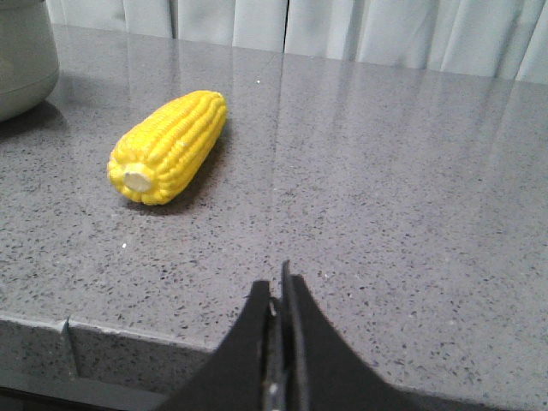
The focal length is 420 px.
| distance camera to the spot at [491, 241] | 10.9 inches. |
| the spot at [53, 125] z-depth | 14.9 inches. |
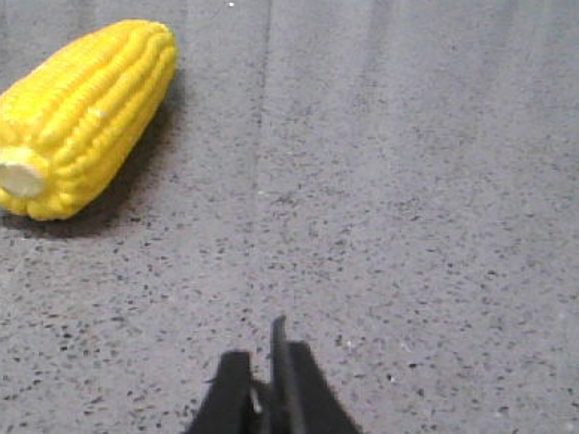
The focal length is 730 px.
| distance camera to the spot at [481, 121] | 15.9 inches. |
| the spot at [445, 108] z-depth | 16.4 inches. |
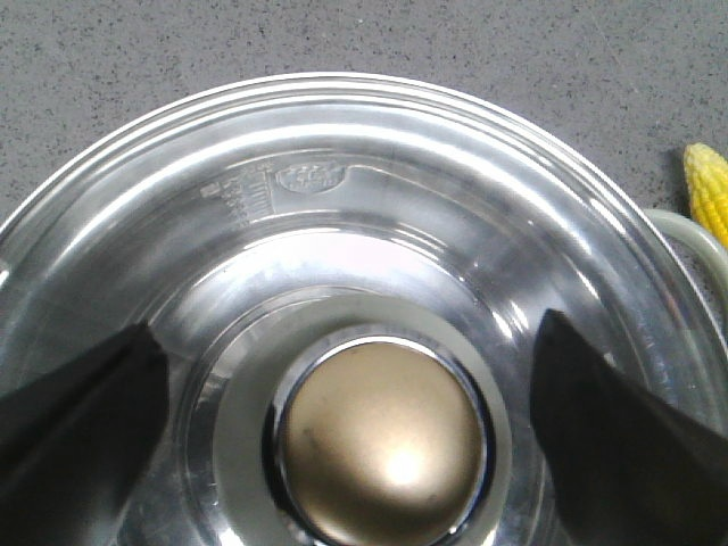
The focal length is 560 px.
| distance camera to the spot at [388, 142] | 8.2 inches. |
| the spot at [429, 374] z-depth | 4.4 inches. |
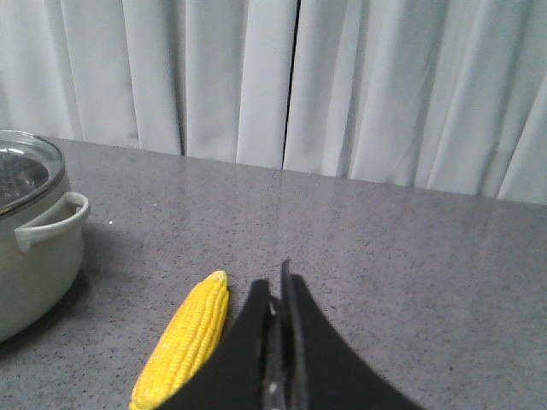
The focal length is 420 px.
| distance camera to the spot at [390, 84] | 27.2 inches. |
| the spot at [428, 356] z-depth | 16.5 inches. |
